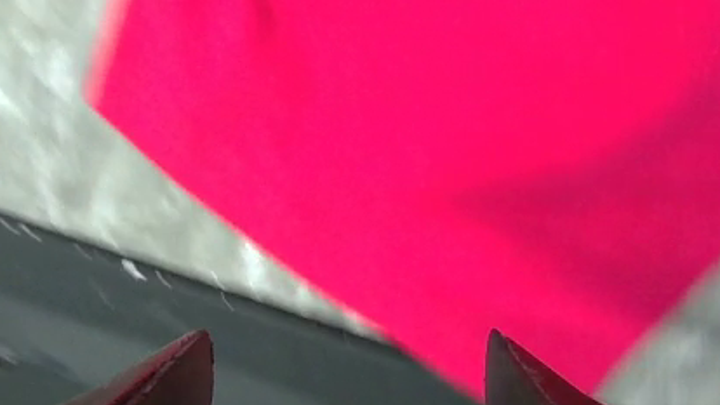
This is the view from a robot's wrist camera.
Question: Estimate the straight-line distance from the gripper tips to the cloth seen at x=498, y=89.
Answer: 9.0 centimeters.

